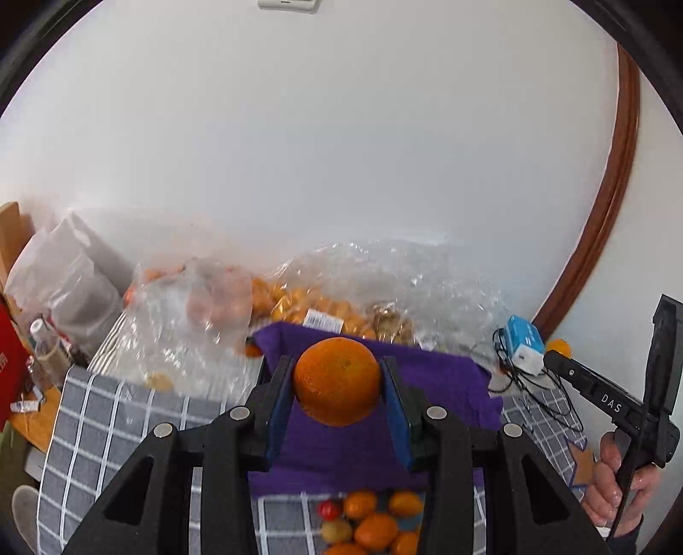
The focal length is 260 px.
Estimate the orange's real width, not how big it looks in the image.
1.4in.
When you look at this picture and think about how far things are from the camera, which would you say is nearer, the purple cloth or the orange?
The orange.
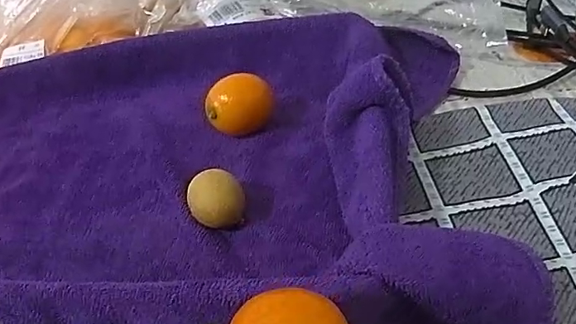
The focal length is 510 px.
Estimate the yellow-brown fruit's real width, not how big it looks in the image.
1.0in.
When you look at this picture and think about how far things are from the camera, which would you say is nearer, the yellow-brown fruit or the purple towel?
The yellow-brown fruit.
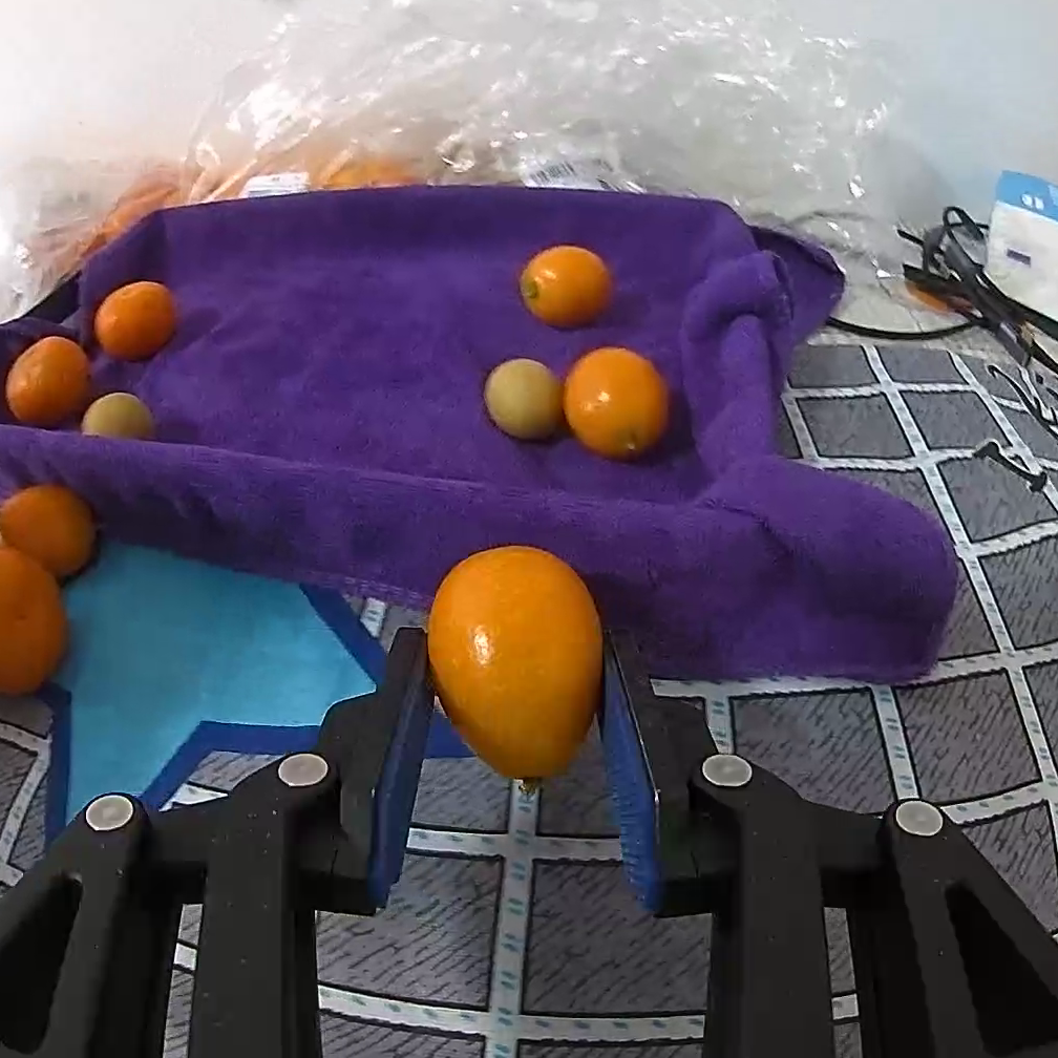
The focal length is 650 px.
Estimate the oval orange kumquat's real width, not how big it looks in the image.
1.2in.
